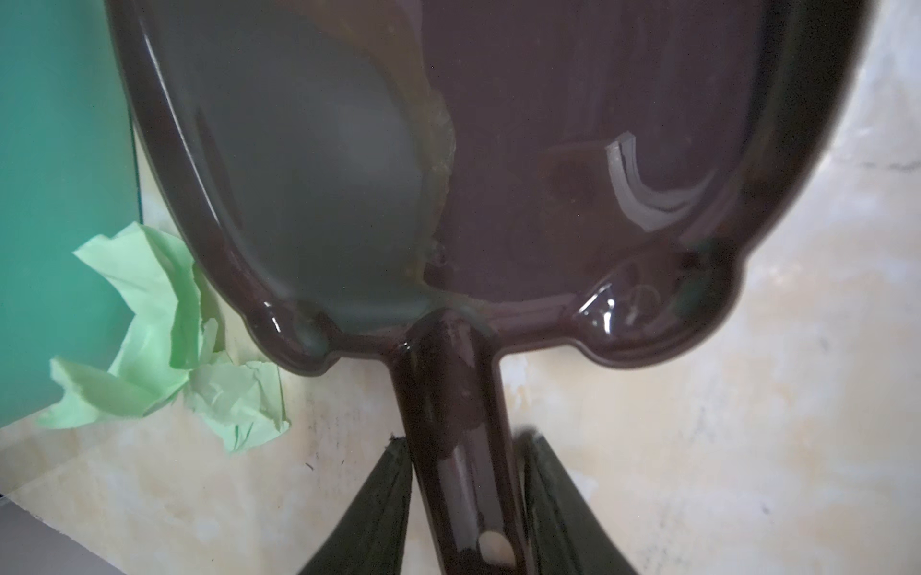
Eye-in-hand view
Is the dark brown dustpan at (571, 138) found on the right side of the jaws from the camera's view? Yes.
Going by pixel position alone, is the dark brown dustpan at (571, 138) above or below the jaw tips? Above.
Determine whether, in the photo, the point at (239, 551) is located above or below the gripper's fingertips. Below.
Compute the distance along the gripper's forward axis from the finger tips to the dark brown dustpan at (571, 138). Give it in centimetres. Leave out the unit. 1.8
